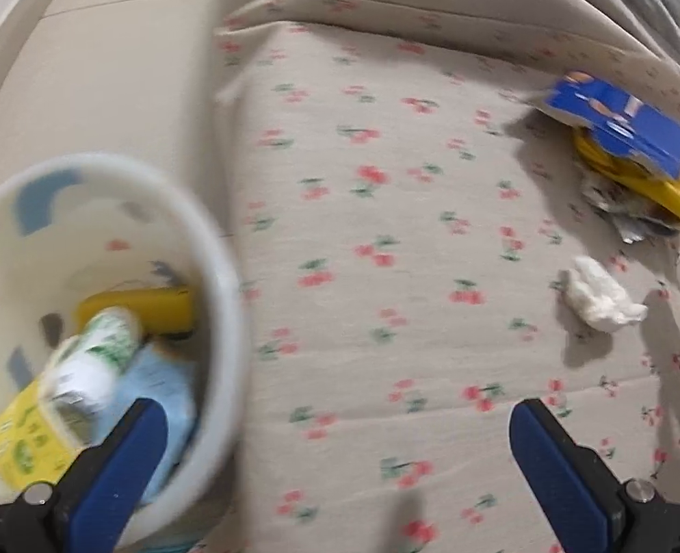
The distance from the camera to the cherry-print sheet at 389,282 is 7 in.
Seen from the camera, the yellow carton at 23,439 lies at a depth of 5 in.
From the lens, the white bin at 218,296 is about 6 in away.
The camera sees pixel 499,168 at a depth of 8 in.
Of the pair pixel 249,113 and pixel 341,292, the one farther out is pixel 249,113.
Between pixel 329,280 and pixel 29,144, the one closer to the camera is pixel 329,280.
